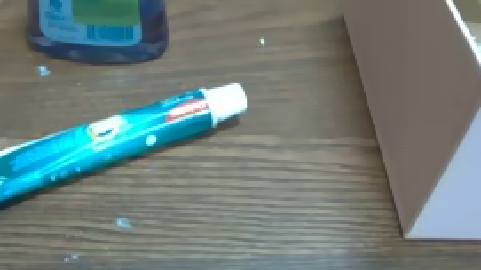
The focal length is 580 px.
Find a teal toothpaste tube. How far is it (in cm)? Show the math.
Pixel: (47, 162)
Endpoints: (91, 123), (108, 166)
Span in pixels = sqrt((108 - 91)^2 + (166 - 123)^2) = 46 px
Actual span: about 2.2 cm
Distance = focal length * actual span / span in pixels = 580 * 2.2 / 46 = 27.7 cm
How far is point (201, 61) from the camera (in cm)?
35.7
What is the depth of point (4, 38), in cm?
34.8
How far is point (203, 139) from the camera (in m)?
0.310
